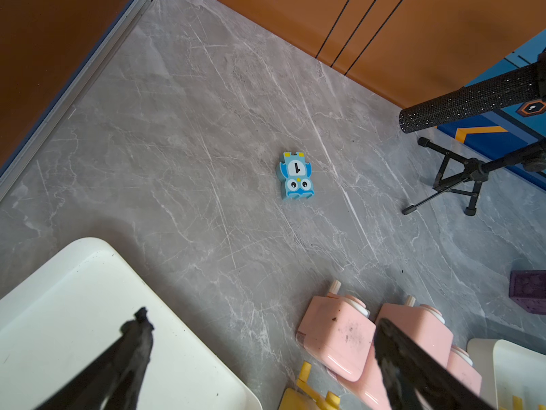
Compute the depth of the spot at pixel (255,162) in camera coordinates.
14.1 inches
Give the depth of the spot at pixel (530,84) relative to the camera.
11.0 inches
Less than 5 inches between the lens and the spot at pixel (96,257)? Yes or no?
no
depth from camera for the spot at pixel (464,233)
18.3 inches
